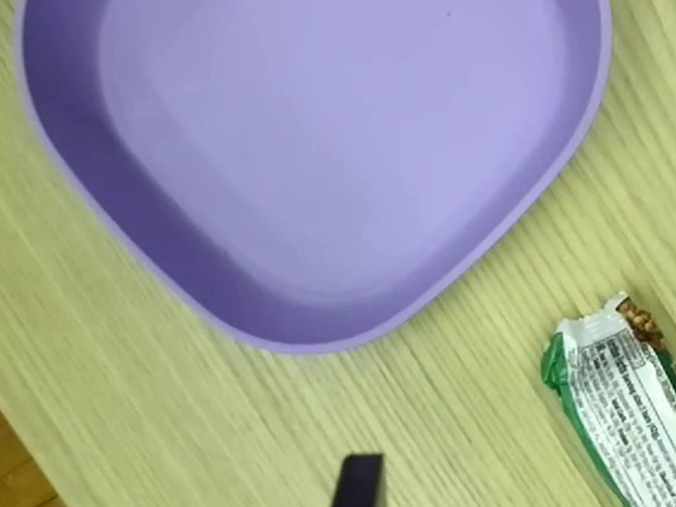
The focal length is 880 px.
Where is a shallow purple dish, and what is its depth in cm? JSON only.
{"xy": [341, 116], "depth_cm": 32.3}
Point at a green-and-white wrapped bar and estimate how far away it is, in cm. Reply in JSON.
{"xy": [669, 479], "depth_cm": 30.1}
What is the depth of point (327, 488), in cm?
34.8
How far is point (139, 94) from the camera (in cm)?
33.3
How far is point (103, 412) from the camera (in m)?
0.357
